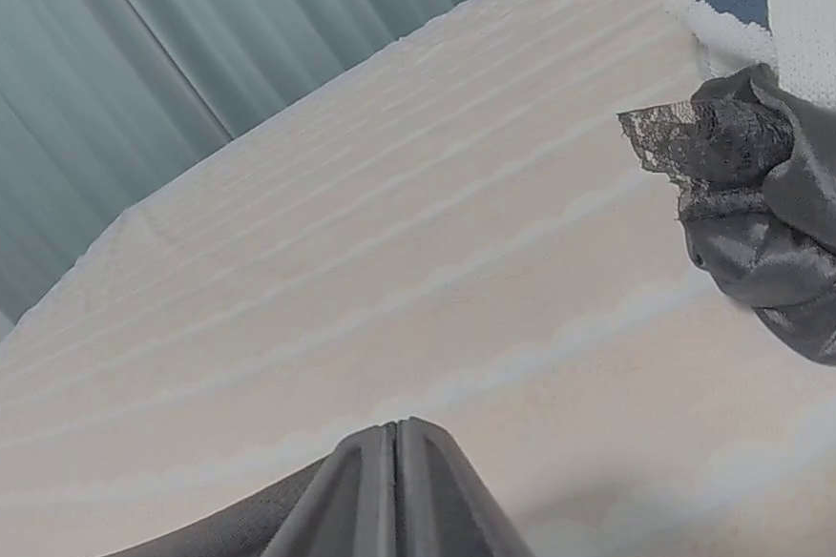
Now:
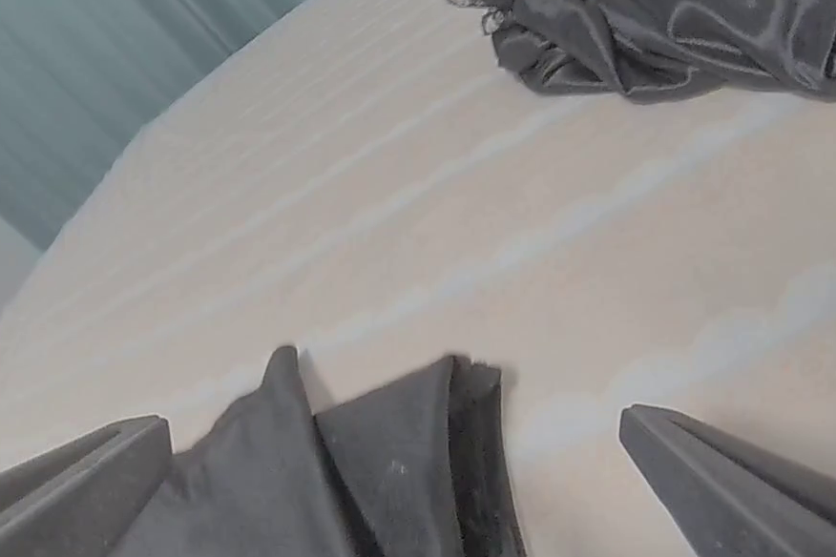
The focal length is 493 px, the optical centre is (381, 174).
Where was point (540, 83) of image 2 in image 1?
[821, 342]
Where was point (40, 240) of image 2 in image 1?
[10, 312]
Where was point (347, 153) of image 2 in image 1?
[406, 382]
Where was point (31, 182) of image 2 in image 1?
[6, 249]
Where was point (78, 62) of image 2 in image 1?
[68, 129]
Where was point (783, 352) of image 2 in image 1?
out of view
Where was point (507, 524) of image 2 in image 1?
out of view
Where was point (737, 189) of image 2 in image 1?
out of view
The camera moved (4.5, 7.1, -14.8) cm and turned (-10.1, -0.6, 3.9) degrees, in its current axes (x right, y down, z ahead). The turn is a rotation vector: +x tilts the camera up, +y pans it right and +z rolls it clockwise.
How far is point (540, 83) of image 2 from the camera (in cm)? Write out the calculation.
In image 1: (821, 342)
Lens distortion: too large to triangulate
Depth ≈ 26.6 cm
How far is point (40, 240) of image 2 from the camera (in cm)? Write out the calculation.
In image 1: (10, 312)
Lens distortion: too large to triangulate
Depth ≈ 228.7 cm
